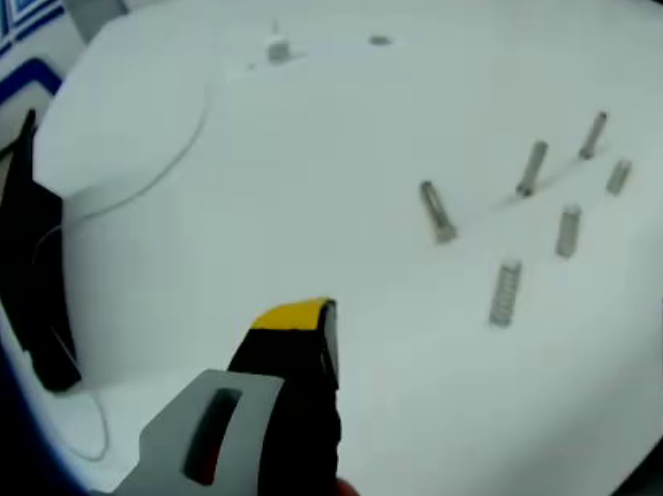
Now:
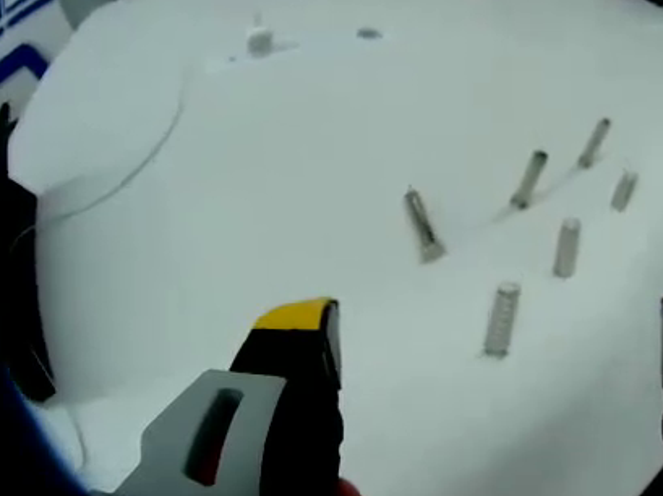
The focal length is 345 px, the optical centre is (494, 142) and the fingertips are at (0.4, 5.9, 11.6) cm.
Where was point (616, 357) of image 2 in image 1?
[615, 328]
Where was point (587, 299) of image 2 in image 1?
[588, 276]
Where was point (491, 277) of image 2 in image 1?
[498, 257]
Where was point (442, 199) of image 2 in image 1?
[452, 188]
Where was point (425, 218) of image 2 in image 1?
[438, 205]
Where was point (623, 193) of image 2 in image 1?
[617, 178]
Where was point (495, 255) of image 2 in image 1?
[502, 237]
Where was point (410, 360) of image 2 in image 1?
[423, 331]
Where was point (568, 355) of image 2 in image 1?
[568, 325]
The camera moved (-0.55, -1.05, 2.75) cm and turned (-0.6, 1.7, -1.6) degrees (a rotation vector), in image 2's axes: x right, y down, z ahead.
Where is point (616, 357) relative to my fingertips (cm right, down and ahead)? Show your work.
Match in image 1: (615, 328)
Lens distortion: too large to triangulate
Estimated depth ≈ 20.2 cm
Right of the camera ≈ 8.8 cm
Down from the camera ≈ 15.5 cm
Offset = (right, down, depth) − fingertips = (8.8, 15.5, 20.2) − (0.4, 5.9, 11.6) = (8.4, 9.6, 8.6) cm
Between the fingers? no
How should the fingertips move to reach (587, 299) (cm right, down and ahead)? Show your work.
Match in image 1: (588, 276)
Lens distortion: too large to triangulate
Estimated depth ≈ 23.9 cm
Right of the camera ≈ 7.1 cm
Down from the camera ≈ 12.1 cm
Offset = (right, down, depth) − fingertips = (7.1, 12.1, 23.9) − (0.4, 5.9, 11.6) = (6.7, 6.2, 12.3) cm
Between the fingers? no
